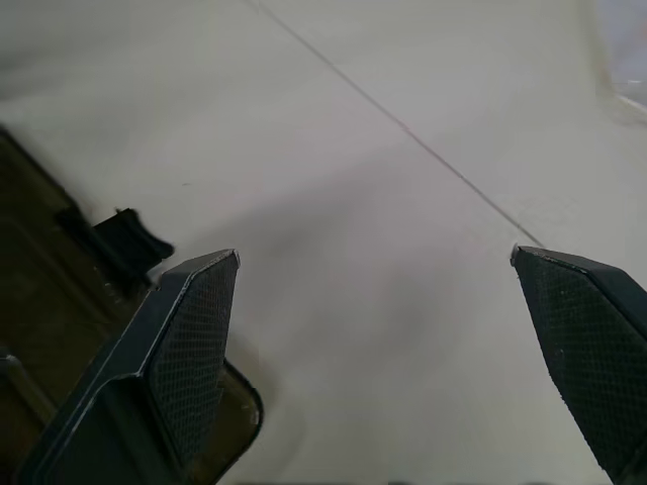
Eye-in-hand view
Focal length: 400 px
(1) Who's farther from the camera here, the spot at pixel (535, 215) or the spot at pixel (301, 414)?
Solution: spot at pixel (535, 215)
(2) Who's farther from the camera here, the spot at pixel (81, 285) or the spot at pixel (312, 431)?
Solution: spot at pixel (81, 285)
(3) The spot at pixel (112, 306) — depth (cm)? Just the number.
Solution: 16.1
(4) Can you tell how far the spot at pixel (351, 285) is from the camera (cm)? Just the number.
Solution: 17.9
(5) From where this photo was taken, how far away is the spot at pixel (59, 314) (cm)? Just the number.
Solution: 15.7
